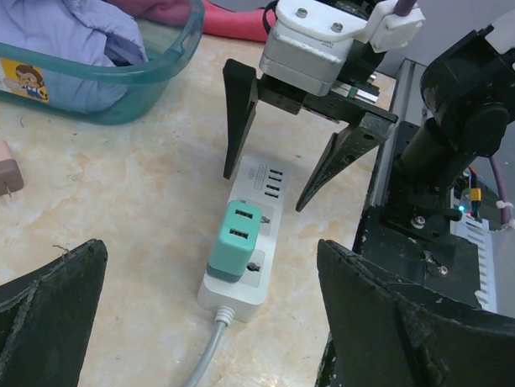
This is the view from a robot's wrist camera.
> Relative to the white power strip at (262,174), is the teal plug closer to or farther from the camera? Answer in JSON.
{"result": "closer"}
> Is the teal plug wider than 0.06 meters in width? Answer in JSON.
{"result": false}
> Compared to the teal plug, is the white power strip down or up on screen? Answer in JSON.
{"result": "up"}
